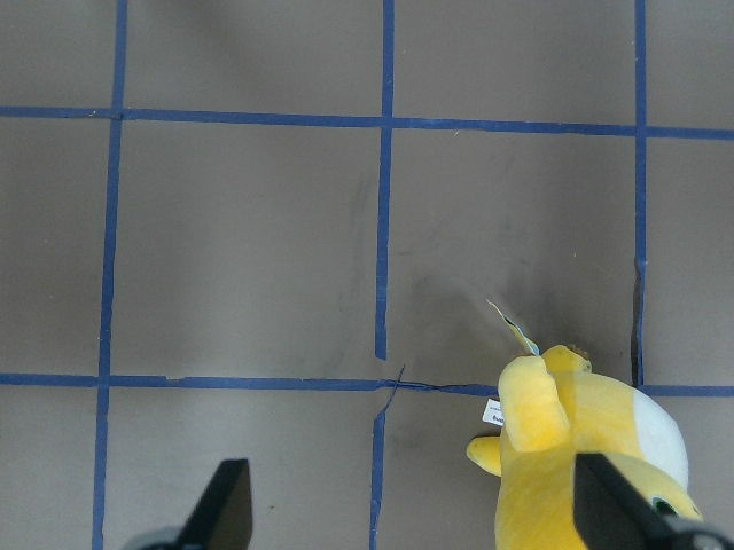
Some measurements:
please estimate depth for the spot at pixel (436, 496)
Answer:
47.2 cm
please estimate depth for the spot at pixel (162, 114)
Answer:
47.8 cm
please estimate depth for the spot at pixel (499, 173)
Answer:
48.5 cm
